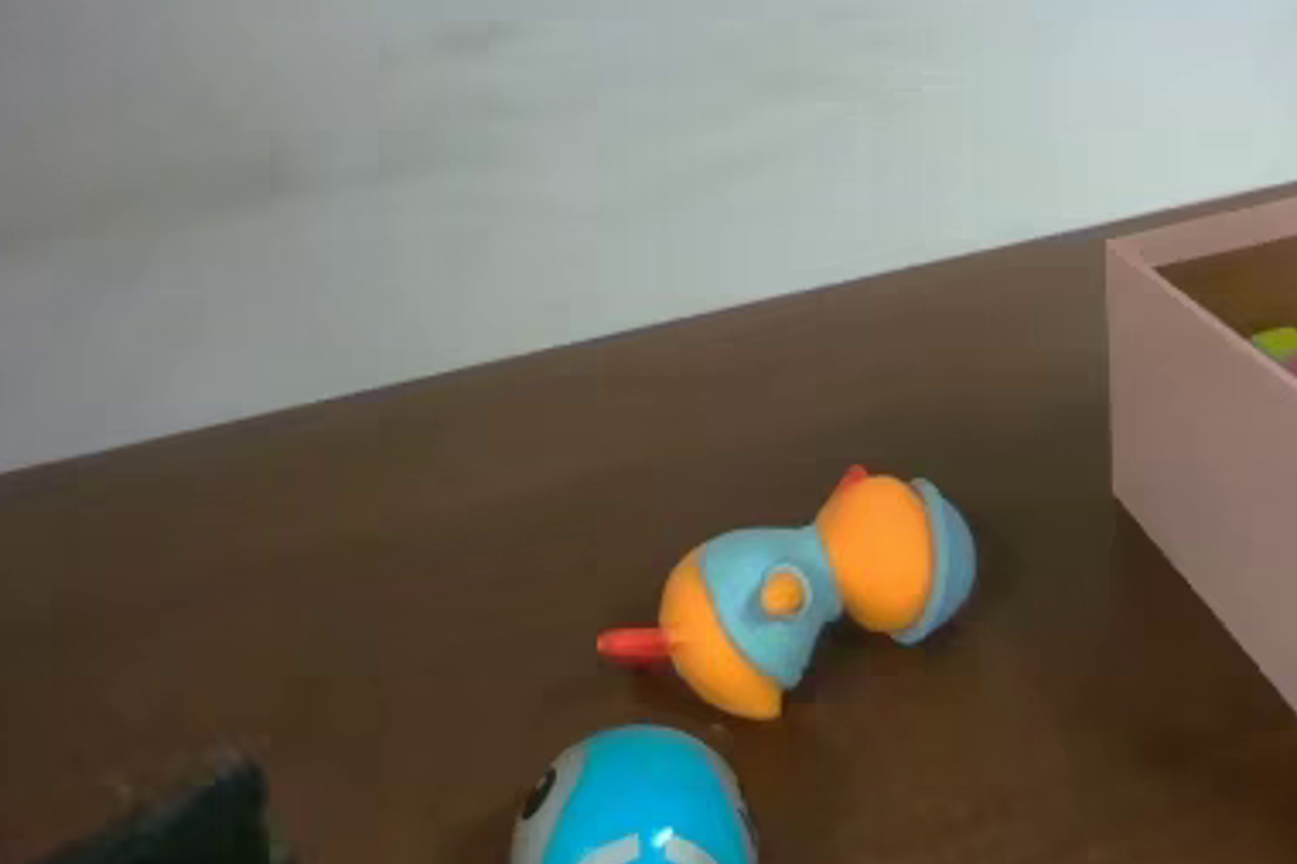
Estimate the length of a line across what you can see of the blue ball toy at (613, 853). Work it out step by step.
Actual size ~ 5.7 cm
Edge pixels: (513, 853), (756, 853)
Size in the image = 756 - 513 = 243 px
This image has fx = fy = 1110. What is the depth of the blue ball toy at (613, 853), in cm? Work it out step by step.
Depth = focal length * actual size / size in the image = 1110 * 5.7 / 243 = 26.0 cm
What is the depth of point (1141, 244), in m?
0.37
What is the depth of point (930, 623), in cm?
35.1
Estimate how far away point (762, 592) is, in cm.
32.5
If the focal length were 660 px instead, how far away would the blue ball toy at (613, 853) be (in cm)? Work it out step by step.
Depth = focal length * actual size / size in the image = 660 * 5.7 / 243 = 15.5 cm
